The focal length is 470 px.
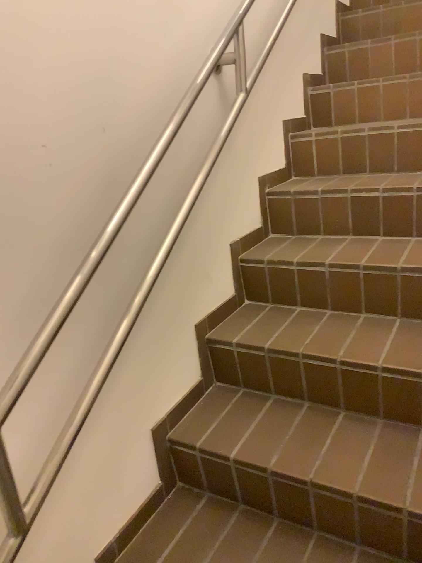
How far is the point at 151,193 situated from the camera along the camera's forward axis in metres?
1.21

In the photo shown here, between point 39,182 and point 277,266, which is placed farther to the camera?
point 277,266

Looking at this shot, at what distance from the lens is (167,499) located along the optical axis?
132 cm

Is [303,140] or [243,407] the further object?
[303,140]

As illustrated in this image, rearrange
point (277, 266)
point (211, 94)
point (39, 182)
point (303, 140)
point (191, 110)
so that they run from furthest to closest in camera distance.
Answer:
point (303, 140) > point (277, 266) > point (211, 94) > point (191, 110) > point (39, 182)

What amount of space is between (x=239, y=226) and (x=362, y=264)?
1.47 feet

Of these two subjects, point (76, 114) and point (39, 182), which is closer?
point (39, 182)

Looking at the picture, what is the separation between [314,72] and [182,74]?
1.15 metres

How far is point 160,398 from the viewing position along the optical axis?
1.31 metres

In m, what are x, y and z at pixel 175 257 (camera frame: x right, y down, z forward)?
(-0.10, -0.05, 1.32)

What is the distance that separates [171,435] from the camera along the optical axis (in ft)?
4.35

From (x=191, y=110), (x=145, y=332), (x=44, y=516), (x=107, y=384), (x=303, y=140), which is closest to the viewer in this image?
(x=44, y=516)

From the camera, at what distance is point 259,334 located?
57.5 inches

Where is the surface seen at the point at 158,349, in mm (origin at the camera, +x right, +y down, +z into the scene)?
(-142, 204, 1283)

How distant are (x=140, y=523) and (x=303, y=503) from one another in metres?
0.43

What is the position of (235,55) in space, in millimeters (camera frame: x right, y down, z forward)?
(82, -719, 1527)

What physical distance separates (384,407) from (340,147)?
109 centimetres

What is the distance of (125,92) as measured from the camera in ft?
3.62

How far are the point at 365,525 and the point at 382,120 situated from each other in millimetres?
1572

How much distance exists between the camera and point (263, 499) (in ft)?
4.13

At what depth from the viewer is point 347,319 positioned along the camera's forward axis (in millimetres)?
1479

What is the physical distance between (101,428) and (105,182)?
1.90 ft

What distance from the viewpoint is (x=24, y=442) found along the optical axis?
3.02 ft
